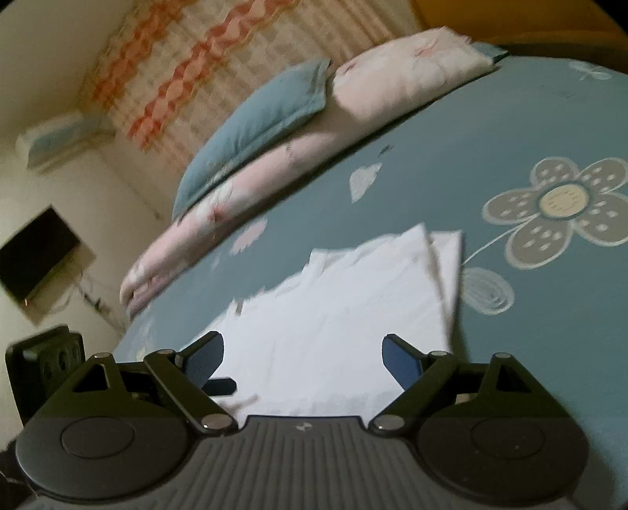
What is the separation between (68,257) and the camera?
1656 mm

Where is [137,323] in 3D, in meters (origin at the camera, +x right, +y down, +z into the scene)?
(-0.752, 0.246, 1.152)

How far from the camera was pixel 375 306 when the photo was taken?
247 millimetres

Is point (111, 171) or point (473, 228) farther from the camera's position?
point (111, 171)

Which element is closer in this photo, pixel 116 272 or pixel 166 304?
pixel 166 304

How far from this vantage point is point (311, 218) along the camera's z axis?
1.809 feet

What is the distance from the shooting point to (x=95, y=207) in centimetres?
202.7

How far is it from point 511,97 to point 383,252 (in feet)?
1.281

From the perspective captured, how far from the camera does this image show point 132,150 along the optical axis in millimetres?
2443

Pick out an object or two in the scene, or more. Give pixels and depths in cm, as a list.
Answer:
- teal pillow [255, 117]: 72.3 cm
- rolled pink quilt [243, 203]: 86.0 cm

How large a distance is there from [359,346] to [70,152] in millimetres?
3051

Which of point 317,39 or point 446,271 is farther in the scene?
point 317,39

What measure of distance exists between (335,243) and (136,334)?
0.987m

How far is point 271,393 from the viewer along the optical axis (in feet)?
0.817

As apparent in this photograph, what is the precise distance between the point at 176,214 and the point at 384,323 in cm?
100.7

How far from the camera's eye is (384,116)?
630 millimetres

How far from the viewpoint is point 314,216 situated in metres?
0.542

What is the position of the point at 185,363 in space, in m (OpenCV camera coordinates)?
(-0.042, 0.034, 0.095)
